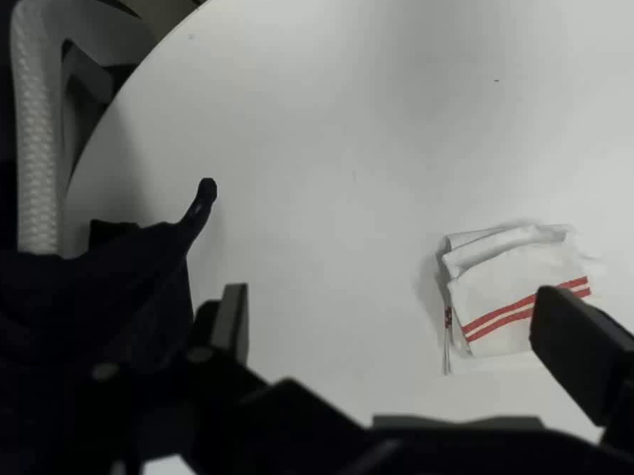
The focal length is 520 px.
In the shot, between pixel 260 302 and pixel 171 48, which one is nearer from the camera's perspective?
pixel 171 48

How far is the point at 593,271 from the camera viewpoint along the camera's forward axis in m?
0.571

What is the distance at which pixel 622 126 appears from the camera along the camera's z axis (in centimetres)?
55.1

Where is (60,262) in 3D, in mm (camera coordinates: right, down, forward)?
(-117, 11, 230)

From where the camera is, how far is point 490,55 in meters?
0.538

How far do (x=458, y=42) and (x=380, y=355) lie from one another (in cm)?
36.2

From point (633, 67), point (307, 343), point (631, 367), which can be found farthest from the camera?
point (307, 343)

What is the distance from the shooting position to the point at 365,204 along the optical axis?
1.914 feet

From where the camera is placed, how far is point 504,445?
0.307 ft

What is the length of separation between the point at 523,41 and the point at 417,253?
24.2 cm

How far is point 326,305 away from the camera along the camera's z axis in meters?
0.615

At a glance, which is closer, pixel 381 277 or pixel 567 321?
pixel 567 321

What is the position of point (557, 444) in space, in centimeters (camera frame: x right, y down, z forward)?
(4.3, 3.7, 9.5)

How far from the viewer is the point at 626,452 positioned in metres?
0.087

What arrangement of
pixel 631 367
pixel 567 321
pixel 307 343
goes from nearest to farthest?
1. pixel 631 367
2. pixel 567 321
3. pixel 307 343

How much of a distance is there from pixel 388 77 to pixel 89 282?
1.321 ft

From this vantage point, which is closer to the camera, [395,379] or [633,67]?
[633,67]

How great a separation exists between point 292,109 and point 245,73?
0.062 m

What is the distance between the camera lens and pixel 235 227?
586 mm

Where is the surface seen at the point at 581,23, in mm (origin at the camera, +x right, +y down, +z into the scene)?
(257, -209, 525)

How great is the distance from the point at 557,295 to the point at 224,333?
96 millimetres

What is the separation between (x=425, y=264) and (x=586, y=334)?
18.51 inches

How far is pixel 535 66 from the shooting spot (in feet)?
1.770
